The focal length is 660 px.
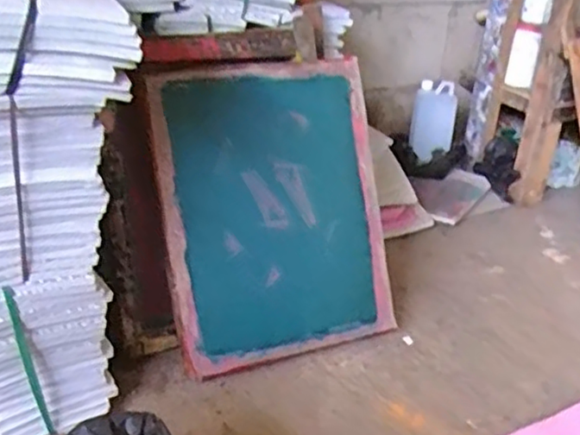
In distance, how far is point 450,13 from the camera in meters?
1.51

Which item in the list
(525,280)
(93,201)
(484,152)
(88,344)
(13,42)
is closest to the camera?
(13,42)

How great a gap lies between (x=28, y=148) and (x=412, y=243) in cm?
81.6

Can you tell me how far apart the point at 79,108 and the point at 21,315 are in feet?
0.83

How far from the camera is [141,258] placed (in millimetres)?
986

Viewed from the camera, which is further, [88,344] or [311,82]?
[311,82]

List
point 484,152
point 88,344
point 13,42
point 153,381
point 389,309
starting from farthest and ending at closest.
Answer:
1. point 484,152
2. point 389,309
3. point 153,381
4. point 88,344
5. point 13,42

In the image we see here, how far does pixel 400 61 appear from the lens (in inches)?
60.08

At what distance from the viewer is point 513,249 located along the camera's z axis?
1.33 meters

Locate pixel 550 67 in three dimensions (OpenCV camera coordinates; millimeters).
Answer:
(533, -307, 1339)

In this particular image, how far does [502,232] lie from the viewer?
1392mm

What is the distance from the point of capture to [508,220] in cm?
143.4

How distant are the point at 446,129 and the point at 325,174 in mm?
520

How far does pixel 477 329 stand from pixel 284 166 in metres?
0.44

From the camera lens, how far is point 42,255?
0.77m

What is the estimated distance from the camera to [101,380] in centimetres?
87.9

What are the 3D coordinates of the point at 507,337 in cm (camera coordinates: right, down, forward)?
(37.0, 20.4, 111.7)

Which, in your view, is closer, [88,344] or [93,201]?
[93,201]

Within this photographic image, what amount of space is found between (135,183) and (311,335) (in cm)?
35.3

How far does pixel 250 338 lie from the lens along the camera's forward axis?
99.4cm

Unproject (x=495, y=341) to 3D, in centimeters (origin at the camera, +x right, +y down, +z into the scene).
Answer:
(34.7, 20.9, 110.4)

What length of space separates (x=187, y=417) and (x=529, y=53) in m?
1.07
